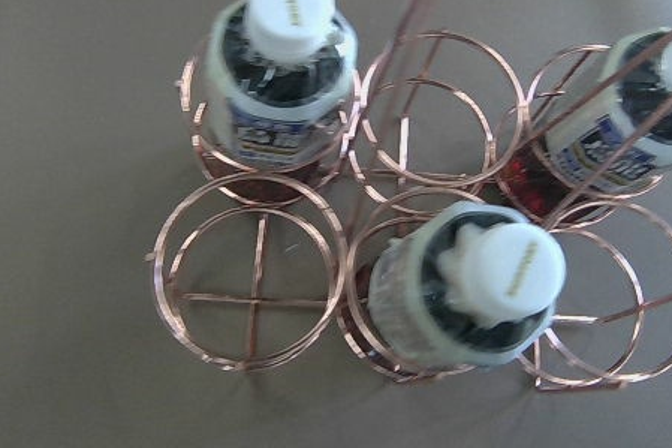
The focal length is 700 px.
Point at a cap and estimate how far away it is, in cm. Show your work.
Location: (291, 6)
Endpoints: (246, 14), (333, 14)
Span in pixels = 333 - 246 = 87 px
Real span ≈ 3.4 cm
Depth = focal length * real span / span in pixels = 700 * 3.4 / 87 = 27.4 cm
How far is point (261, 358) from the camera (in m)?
0.38
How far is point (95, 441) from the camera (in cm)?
35.6
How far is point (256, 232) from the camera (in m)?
0.41
